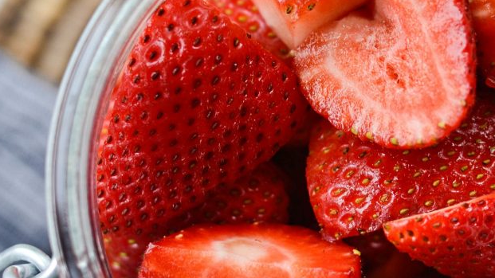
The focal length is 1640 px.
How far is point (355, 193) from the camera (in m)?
0.27
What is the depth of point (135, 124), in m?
0.27
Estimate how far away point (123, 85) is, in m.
0.27
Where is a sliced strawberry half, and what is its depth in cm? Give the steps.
Position in the image: (188, 123)
Edge pixels: (111, 264), (240, 32)
Size in the image = sqrt((240 - 111)**2 + (264 - 32)**2) = 265 px
Physical size ~ 4.3 cm
Depth = focal length * physical size / size in the image = 1640 * 4.3 / 265 = 26.6 cm
